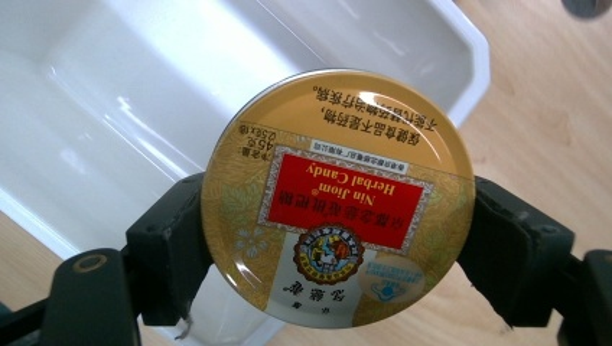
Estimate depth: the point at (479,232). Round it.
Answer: The depth at the point at (479,232) is 3in.
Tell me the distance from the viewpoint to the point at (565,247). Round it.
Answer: Seen from the camera, the point at (565,247) lies at a depth of 2in.
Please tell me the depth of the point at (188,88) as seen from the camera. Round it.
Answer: Measured from the camera, the point at (188,88) is 9in away.
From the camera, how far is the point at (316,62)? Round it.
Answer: The depth of the point at (316,62) is 10in.
